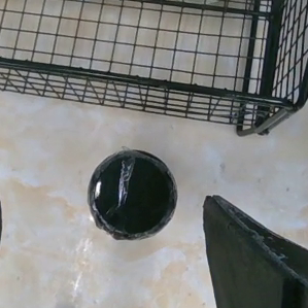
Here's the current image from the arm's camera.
**Question:** Camera-wise, pixel x=121, y=190 or pixel x=240, y=252, which is closer?
[a] pixel x=121, y=190
[b] pixel x=240, y=252
**Answer:** b

**Question:** Camera-wise, the small black-capped bottle near x=133, y=194 or pixel x=180, y=47, which is closer?
[a] the small black-capped bottle near x=133, y=194
[b] pixel x=180, y=47
**Answer:** a

**Question:** Camera-wise, pixel x=176, y=58 or pixel x=135, y=224, which is closer?
[a] pixel x=135, y=224
[b] pixel x=176, y=58
**Answer:** a

